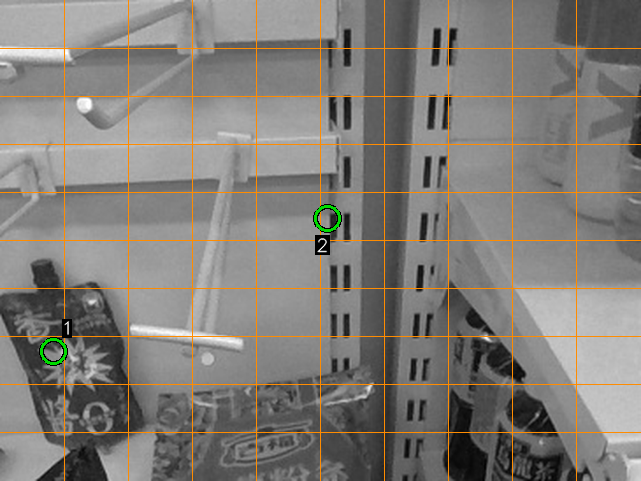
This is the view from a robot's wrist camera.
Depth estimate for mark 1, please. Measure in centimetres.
approximately 59.4 centimeters
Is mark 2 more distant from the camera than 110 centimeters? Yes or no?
no
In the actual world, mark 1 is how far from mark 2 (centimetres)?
approximately 25.9 centimeters
